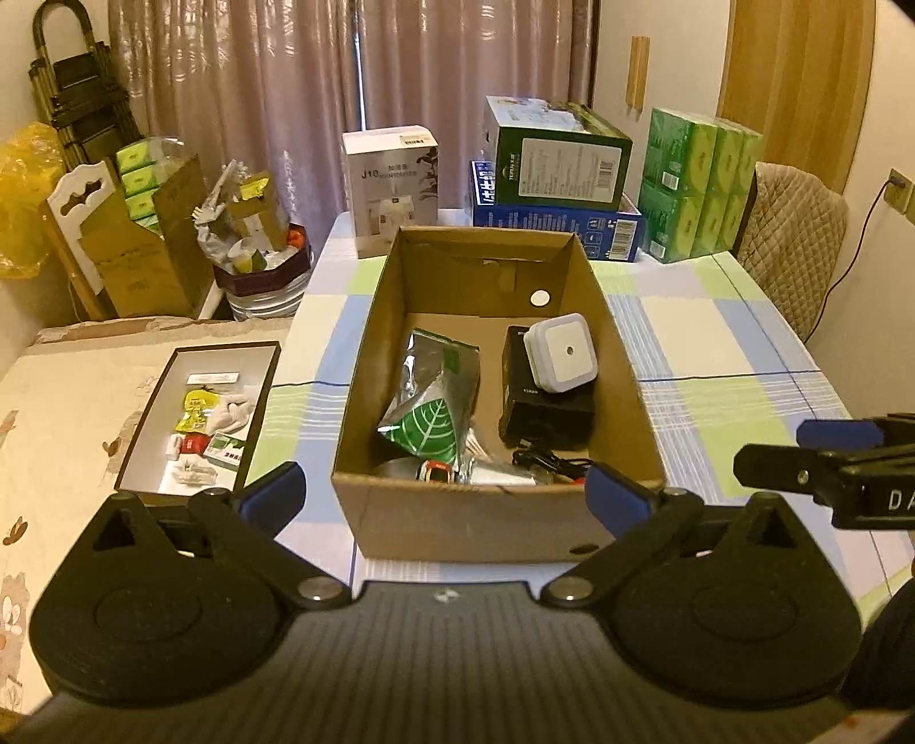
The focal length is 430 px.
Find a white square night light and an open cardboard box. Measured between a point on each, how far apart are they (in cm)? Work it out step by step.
White square night light: pixel (562, 352), depth ≈ 36.0 cm
Open cardboard box: pixel (486, 515), depth ≈ 25.9 cm
Difference across the image ≈ 12.9 cm
Depth difference = 36.0 - 25.9 = 10.1 cm
Distance = √(difference across the image² + depth difference²) = √(12.9² + 10.1²) = 16.4 cm
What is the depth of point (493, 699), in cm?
3.9
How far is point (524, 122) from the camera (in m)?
0.550
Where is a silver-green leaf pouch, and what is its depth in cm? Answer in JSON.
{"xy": [432, 410], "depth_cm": 38.5}
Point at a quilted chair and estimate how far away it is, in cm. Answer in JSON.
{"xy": [795, 229], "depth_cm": 72.6}
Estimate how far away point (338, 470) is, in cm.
25.2
